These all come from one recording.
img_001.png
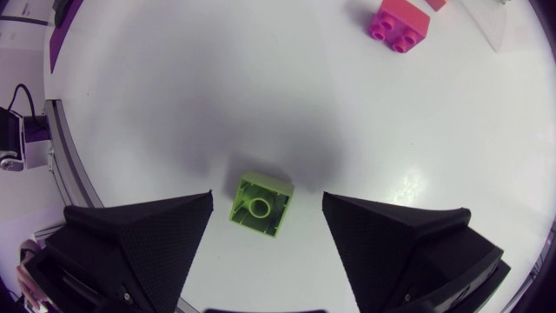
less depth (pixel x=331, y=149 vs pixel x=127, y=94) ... pixel x=331, y=149
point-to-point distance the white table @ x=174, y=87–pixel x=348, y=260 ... 163 millimeters
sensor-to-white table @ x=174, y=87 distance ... 140 millimeters
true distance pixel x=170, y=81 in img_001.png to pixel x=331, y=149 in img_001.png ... 133 millimeters
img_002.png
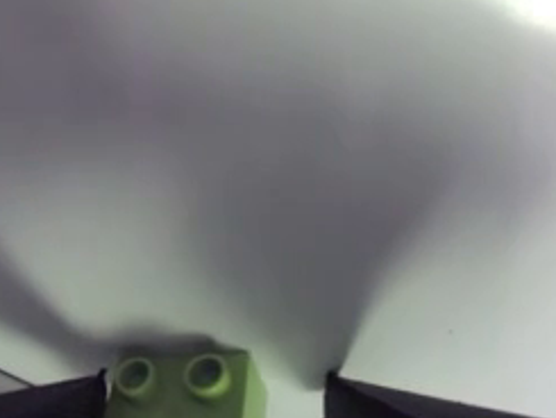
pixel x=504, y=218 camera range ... 79 millimeters
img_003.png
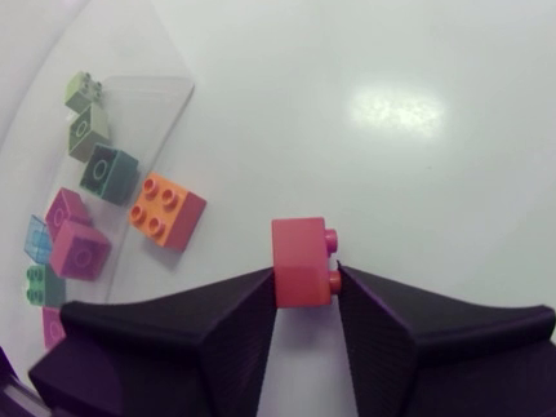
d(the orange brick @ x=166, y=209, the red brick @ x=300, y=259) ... 80 millimeters
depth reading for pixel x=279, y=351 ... 126 millimeters
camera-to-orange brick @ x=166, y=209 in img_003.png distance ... 142 millimeters
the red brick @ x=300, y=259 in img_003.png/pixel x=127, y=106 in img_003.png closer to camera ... the red brick @ x=300, y=259 in img_003.png
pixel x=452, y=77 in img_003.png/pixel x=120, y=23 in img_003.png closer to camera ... pixel x=120, y=23 in img_003.png
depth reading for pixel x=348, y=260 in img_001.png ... 74 millimeters
